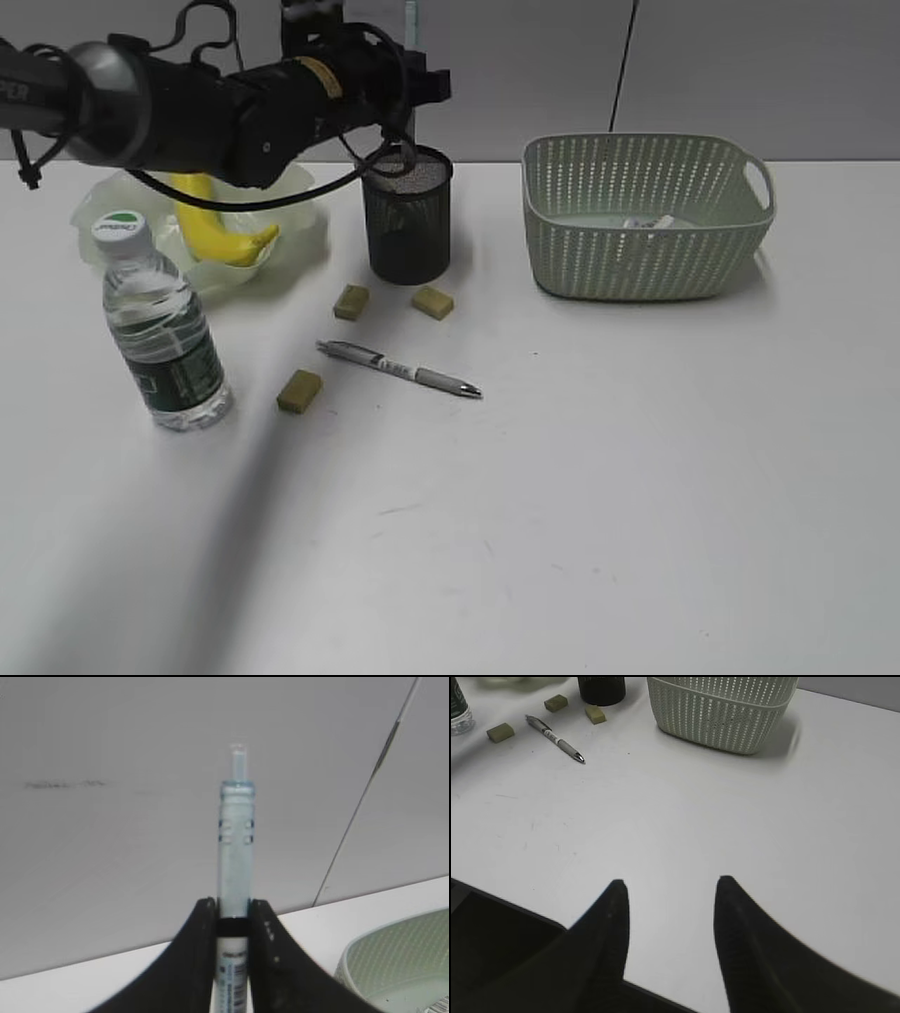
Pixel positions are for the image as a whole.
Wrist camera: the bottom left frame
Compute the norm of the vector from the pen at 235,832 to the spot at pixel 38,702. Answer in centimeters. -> roughly 13.7 centimeters
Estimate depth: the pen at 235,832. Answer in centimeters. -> roughly 10.4 centimeters
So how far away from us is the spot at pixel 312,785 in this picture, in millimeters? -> roughly 291 millimeters
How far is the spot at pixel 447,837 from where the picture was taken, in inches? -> roughly 17.5 inches
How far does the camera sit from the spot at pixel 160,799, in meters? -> roughly 0.235 meters
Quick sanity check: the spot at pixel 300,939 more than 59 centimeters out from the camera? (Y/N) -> N
